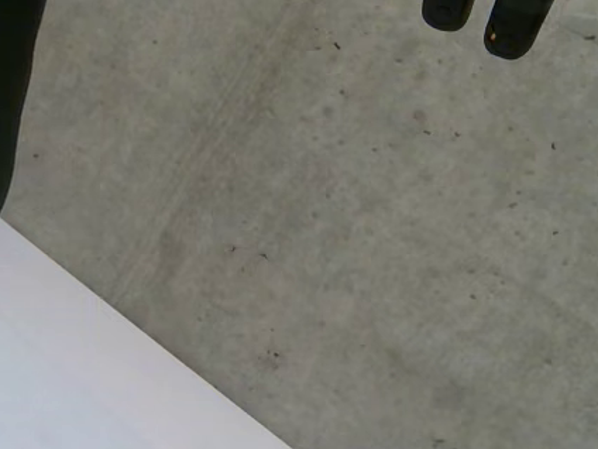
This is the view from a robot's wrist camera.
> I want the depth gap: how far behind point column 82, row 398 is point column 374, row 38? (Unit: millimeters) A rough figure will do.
132 mm
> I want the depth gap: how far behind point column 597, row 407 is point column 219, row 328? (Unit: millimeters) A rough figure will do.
90 mm
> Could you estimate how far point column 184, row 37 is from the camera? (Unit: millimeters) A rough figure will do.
692 mm
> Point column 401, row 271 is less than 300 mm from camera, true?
No
